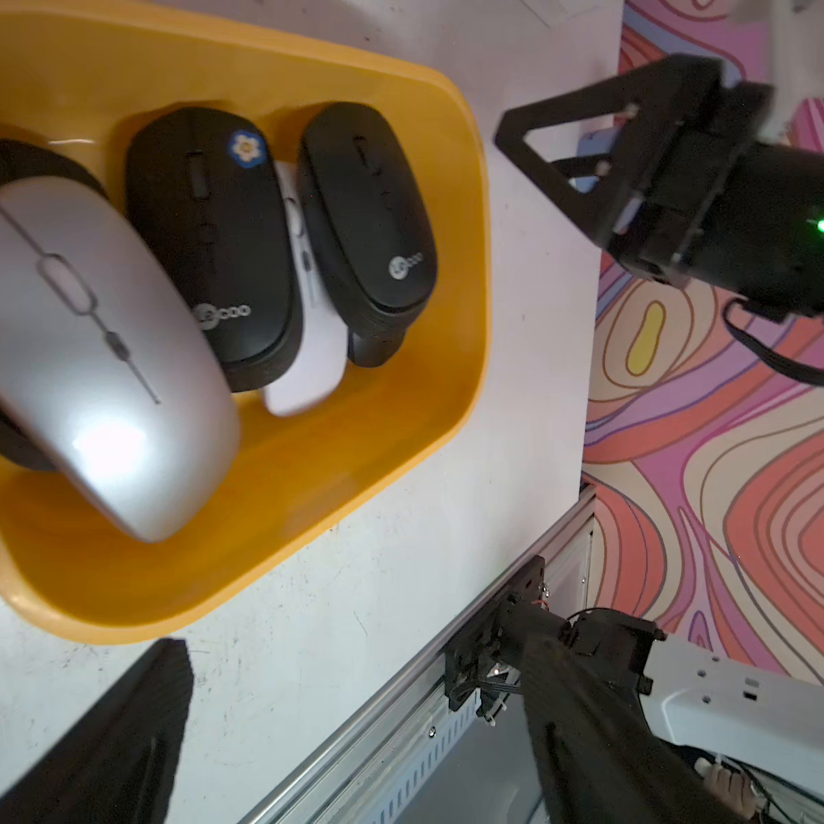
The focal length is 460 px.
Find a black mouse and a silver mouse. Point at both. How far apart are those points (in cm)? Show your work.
Black mouse: pixel (207, 210), depth: about 16.1 cm
Silver mouse: pixel (60, 313), depth: about 12.0 cm
Difference in the image plane: about 4.9 cm
Depth difference = 16.1 - 12.0 = 4.1 cm
Distance = sqrt(difference in the image plane^2 + depth difference^2) = sqrt(4.9^2 + 4.1^2) = 6.4 cm
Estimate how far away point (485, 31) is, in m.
0.329
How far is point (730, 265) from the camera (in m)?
0.199
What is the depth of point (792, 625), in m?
0.563
